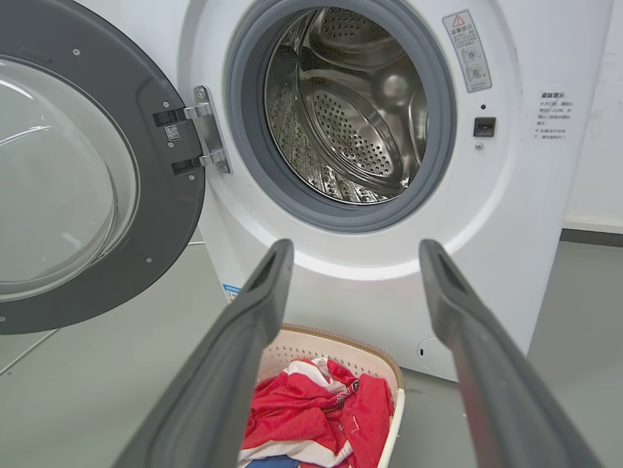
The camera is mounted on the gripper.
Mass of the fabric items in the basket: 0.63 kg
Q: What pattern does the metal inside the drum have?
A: The metal inside the drum is dotted with many small holes.
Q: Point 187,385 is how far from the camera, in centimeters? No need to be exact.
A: 7
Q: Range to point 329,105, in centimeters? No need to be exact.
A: 82
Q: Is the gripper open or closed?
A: The gripper is open, with a wide gap between its two fingers.
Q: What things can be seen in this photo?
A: Washing machine, basket, clothes, gripper fingers, floor, wall
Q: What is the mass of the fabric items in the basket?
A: The fabric items in the basket have a mass of 0.63 kg.
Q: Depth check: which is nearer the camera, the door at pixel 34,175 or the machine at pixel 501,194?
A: machine
